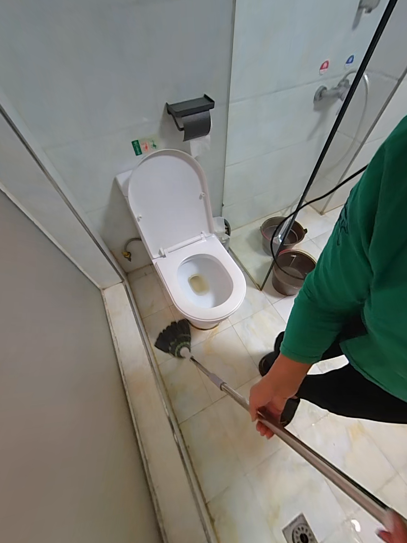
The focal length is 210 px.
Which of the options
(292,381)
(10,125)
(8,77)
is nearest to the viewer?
(292,381)

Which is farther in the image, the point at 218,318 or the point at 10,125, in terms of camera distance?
the point at 218,318

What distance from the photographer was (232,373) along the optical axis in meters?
1.10

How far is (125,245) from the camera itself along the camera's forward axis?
49.70 inches

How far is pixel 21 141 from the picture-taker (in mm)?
607

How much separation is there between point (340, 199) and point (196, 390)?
170.0 cm

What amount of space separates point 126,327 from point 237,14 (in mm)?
1328

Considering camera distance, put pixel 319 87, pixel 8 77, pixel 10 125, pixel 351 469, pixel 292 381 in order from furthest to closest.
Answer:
pixel 319 87, pixel 351 469, pixel 8 77, pixel 10 125, pixel 292 381

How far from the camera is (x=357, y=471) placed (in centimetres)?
86.9

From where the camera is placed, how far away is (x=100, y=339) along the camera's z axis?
103.7cm

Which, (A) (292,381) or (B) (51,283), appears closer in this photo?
(A) (292,381)

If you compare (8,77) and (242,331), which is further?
(242,331)

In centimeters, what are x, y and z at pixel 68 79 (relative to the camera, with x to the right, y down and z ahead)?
(-45.6, -64.7, 69.4)

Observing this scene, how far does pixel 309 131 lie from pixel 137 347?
155.1 centimetres

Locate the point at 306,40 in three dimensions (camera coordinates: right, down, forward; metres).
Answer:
(0.428, -0.959, 0.854)

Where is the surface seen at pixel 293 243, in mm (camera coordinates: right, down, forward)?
(587, -179, 1335)

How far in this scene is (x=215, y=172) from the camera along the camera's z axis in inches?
44.78

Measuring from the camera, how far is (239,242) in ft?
5.15

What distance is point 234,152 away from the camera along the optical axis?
1108mm

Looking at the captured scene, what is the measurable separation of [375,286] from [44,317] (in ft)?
3.47

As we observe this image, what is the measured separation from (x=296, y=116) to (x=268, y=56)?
36.0cm

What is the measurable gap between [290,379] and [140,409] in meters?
0.77

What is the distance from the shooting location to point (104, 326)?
1.10m
